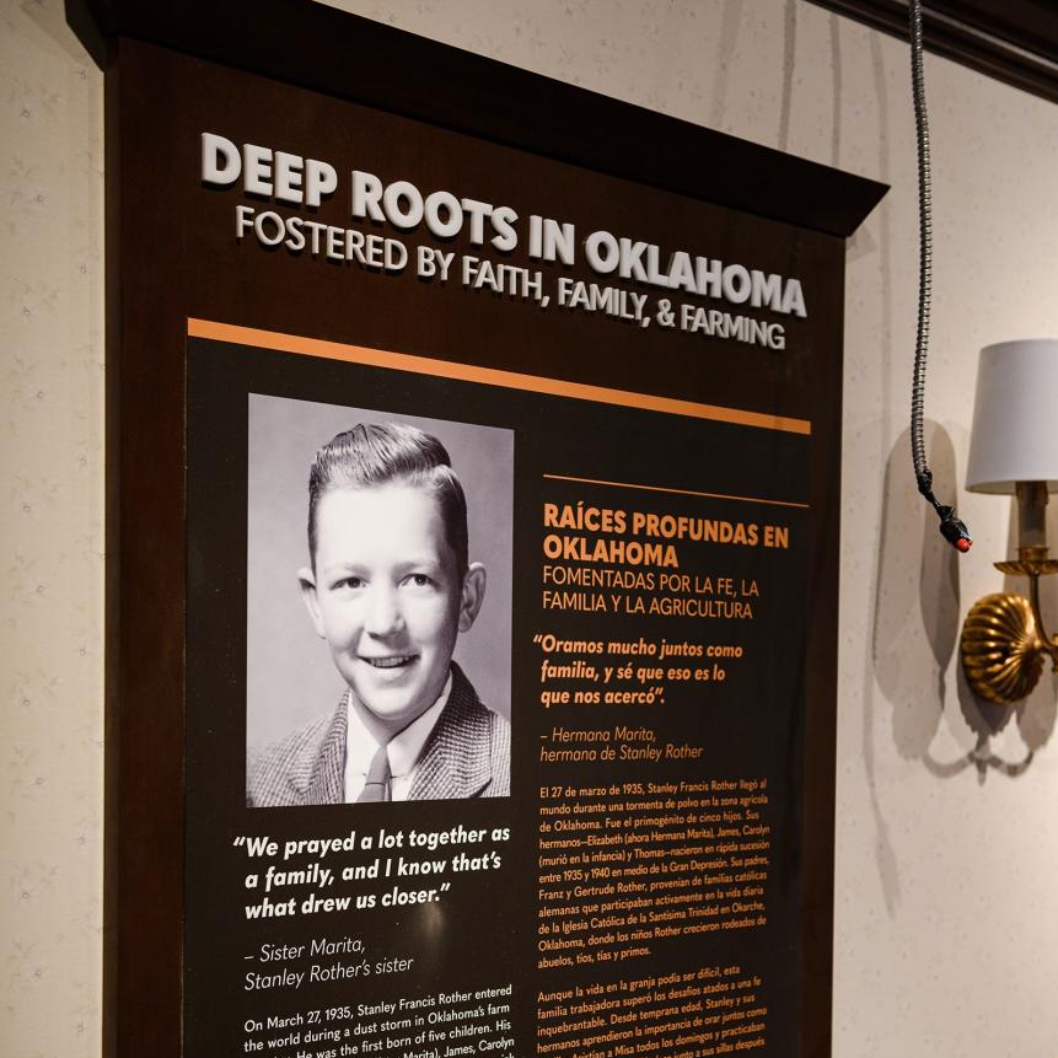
1. How long is the black and white portrait photograph?
1.0ft.
2. how wide would u say the black and white portrait photograph is
0.6ft.
3. How far do you reckon the orange horizontal line seen at (487,377) is from the black and white portrait photograph seen at (377,607)?
0.7ft.
4. Which of the two, the orange horizontal line seen at (487,377) or the white lampshade seen at (1034,418), is further from the camera?
The white lampshade.
